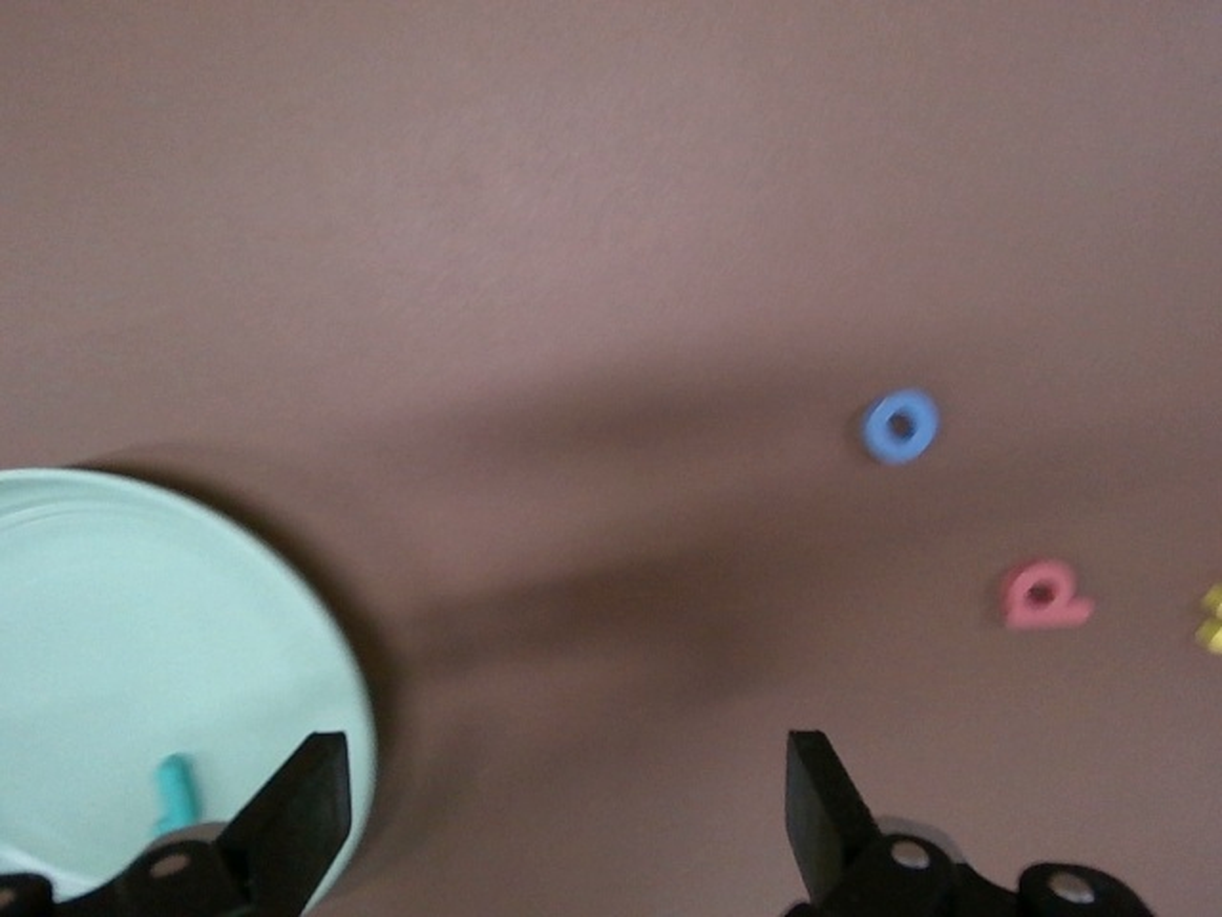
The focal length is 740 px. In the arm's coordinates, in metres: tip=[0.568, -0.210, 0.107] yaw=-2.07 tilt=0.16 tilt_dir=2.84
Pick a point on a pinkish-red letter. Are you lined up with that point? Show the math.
Pinkish-red letter: at (1045, 598)
Spot straight below the gripper: (578, 561)
Gap right in the picture: about 0.179 m
Gap up in the picture: about -0.021 m
Picture right, in the arm's axes = (cos(yaw), sin(yaw)) = (cos(-2.07), sin(-2.07)) = (-0.479, -0.878)
Picture up, in the arm's axes = (-sin(yaw), cos(yaw)) = (0.878, -0.479)
Move = gap right * picture right + gap up * picture up = 0.179 * (-0.479, -0.878) + (-0.021) * (0.878, -0.479) = (-0.104, -0.147) m
Goal = tip + move = (0.568, -0.210) + (-0.104, -0.147) = (0.464, -0.357) m
Distance to move = sqrt((-0.104)^2 + (-0.147)^2) = 0.180 m
Lined up (within 0.02 m)? 0.180 >= 0.02, so no
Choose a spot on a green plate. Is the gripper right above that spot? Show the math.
Green plate: at (115, 610)
Spot straight below the gripper: (578, 561)
Gap right in the picture: about -0.167 m
Gap up in the picture: about -0.011 m
Picture right, in the arm's axes = (cos(yaw), sin(yaw)) = (cos(-2.07), sin(-2.07)) = (-0.479, -0.878)
Picture up, in the arm's axes = (-sin(yaw), cos(yaw)) = (0.878, -0.479)
Move = gap right * picture right + gap up * picture up = -0.167 * (-0.479, -0.878) + (-0.011) * (0.878, -0.479) = (0.070, 0.152) m
Goal = tip + move = (0.568, -0.210) + (0.070, 0.152) = (0.638, -0.058) m
Distance to move = sqrt(0.070^2 + 0.152^2) = 0.167 m
Lined up (within 0.02 m)? 0.167 >= 0.02, so no
